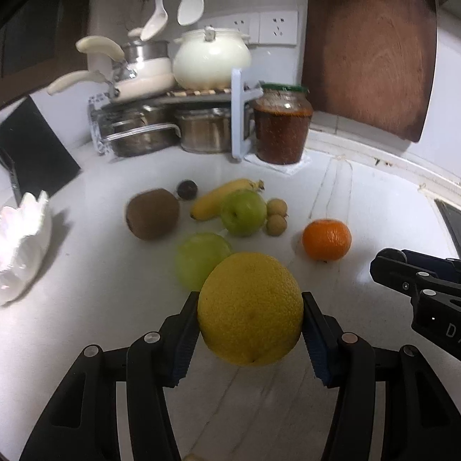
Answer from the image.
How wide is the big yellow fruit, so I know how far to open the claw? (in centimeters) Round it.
5 centimetres
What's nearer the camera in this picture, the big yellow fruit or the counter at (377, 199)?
the big yellow fruit
